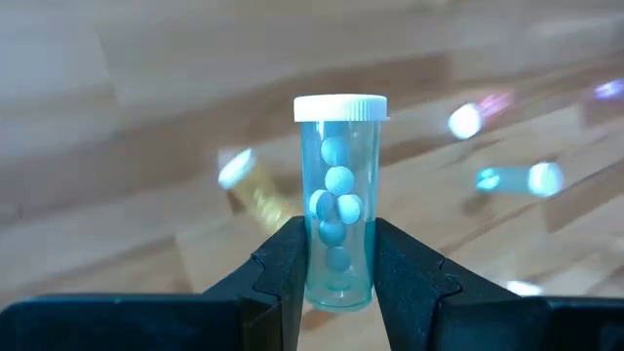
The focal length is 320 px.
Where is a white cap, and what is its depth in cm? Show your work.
Location: (336, 107)
Endpoints: (293, 108), (386, 106)
Size in the image = sqrt((386 - 293)**2 + (108 - 106)**2) = 93 px
True size ~ 2.7 cm
Distance = focal length * true size / size in the image = 320 * 2.7 / 93 = 9.3 cm
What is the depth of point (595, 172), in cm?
38.6
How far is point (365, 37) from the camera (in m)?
0.260
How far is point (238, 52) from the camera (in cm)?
22.0
